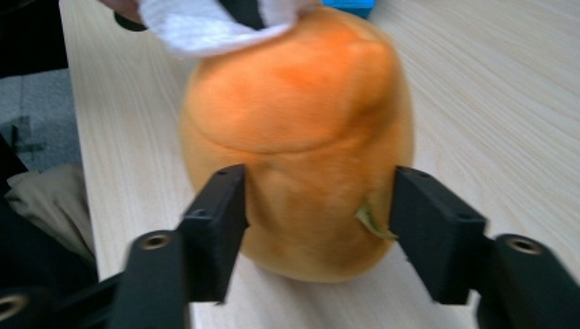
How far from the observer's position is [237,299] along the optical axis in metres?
0.18

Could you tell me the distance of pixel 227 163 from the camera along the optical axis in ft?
0.38

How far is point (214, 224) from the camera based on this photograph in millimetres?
69

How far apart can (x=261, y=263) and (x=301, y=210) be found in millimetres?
37

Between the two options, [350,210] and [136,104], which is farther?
[136,104]

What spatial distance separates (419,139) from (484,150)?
0.163ft

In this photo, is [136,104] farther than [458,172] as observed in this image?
Yes

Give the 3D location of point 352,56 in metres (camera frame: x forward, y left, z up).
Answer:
(0.108, -0.023, 0.039)

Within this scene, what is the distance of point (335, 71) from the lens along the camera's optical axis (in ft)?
0.35

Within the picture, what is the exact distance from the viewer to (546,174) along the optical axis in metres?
0.22

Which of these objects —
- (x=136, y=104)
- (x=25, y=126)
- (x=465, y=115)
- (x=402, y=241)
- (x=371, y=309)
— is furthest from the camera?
(x=25, y=126)

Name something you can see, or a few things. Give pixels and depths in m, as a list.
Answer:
- small green leaf-like tag (372, 221): 0.104 m

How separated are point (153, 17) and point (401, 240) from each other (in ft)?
0.46

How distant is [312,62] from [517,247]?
83mm

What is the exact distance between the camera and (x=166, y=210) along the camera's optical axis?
212 mm

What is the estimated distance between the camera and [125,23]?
201mm

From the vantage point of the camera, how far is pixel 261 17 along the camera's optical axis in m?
0.12

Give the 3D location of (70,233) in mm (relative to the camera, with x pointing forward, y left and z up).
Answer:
(304, 226, -70)
